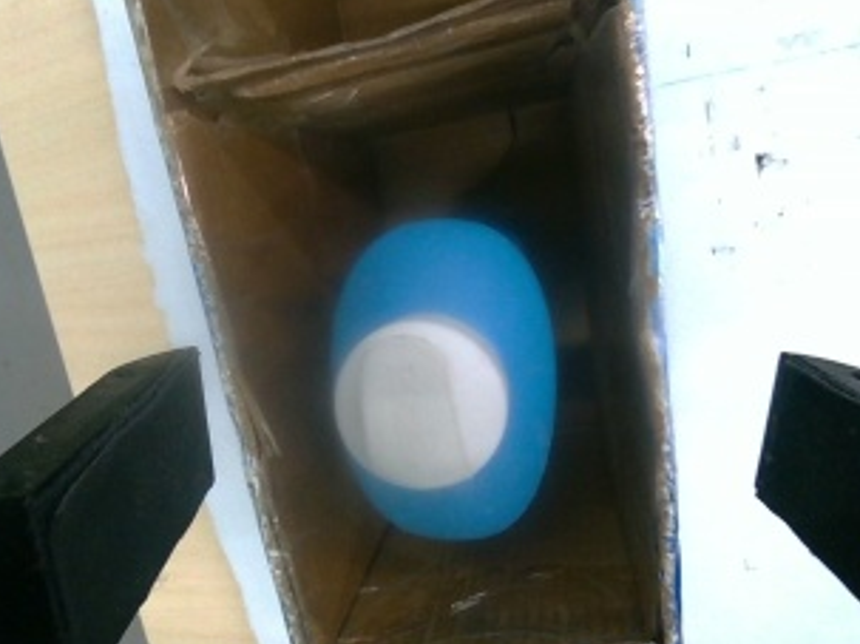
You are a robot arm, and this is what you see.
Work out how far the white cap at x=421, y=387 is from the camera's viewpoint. 10.7 cm.
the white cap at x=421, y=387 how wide 3.1 cm.
